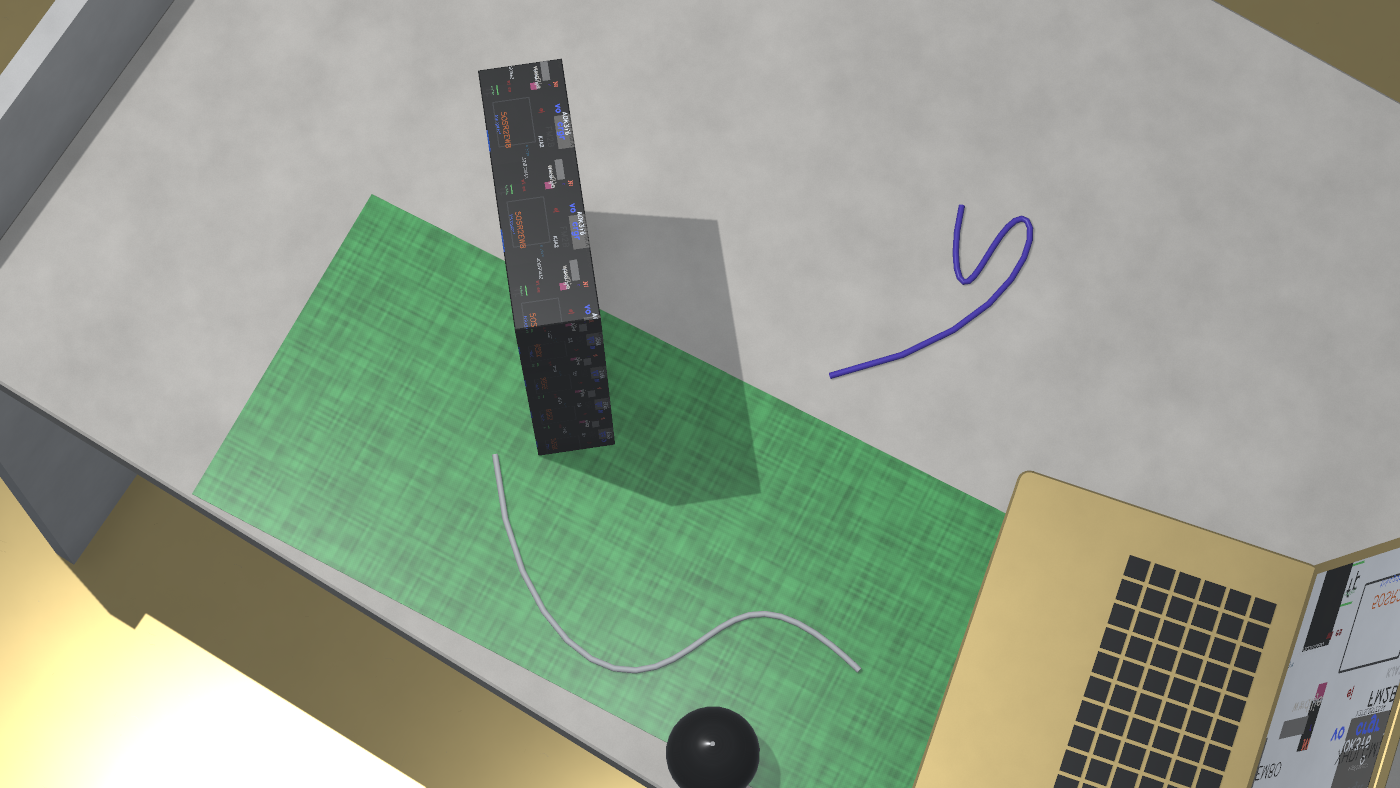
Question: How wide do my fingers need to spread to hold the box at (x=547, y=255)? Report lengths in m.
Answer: ~0.06 m

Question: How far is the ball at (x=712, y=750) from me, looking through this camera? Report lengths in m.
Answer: ~2.38 m

